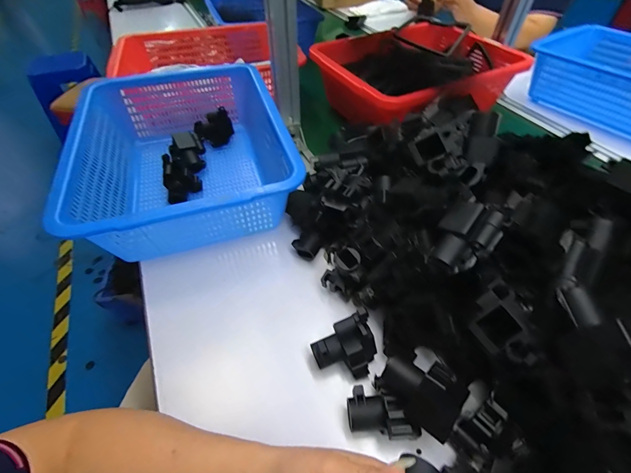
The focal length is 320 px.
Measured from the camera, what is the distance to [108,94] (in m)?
0.586

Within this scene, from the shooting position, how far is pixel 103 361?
3.691ft

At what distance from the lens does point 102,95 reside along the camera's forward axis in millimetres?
573

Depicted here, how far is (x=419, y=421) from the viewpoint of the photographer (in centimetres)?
27.7

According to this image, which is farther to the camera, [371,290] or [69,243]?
[69,243]

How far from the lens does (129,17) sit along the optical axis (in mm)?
1515

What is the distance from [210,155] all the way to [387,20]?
116.2 centimetres

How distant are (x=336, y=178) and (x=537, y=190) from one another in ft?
0.796

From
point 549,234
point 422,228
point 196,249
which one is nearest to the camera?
point 549,234

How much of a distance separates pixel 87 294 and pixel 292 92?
1260 mm

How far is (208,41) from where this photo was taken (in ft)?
2.907

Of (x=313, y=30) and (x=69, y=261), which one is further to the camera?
(x=69, y=261)

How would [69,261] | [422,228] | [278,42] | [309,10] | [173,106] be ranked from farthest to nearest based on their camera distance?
[69,261], [309,10], [173,106], [278,42], [422,228]

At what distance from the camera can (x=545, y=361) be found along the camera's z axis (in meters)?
0.265

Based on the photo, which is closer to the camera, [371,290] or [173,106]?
[371,290]

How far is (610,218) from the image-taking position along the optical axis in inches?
12.04

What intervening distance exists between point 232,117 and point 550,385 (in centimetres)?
66.2

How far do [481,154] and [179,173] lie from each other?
0.451 m

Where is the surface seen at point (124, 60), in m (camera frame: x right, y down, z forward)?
(-0.447, -0.411, 0.740)

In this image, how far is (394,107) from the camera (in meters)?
0.566

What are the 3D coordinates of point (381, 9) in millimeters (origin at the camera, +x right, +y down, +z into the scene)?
(275, -943, 1314)

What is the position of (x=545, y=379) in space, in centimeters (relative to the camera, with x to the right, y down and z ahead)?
(19.0, 11.8, 26.2)

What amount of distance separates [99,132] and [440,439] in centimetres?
64.5
